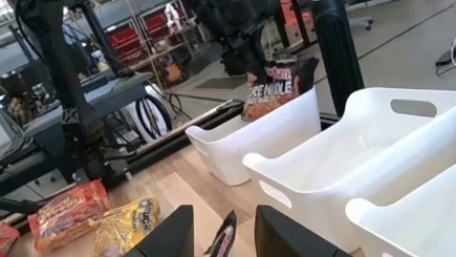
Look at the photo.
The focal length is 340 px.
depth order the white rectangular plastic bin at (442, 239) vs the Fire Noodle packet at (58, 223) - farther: The Fire Noodle packet
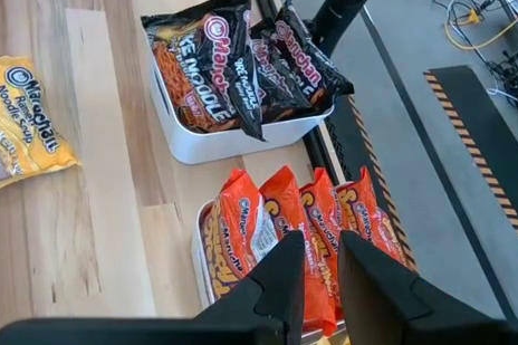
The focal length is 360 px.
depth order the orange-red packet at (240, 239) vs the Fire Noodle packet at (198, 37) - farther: The Fire Noodle packet
